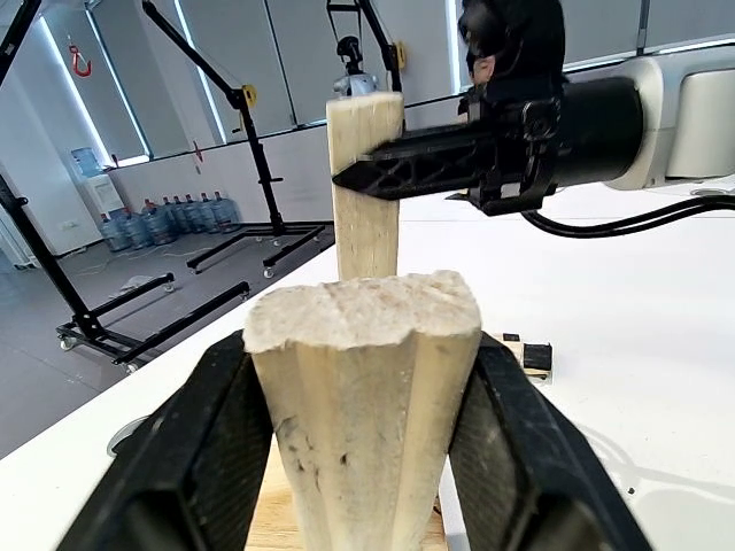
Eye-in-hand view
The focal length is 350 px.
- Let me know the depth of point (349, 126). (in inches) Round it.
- 6 in.
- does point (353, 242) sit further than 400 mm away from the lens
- No.
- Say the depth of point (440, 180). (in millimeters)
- 156 mm.
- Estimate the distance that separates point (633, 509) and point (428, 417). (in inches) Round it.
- 10 in.
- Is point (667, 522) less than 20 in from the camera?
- Yes.
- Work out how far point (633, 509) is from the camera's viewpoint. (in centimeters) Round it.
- 22 cm.
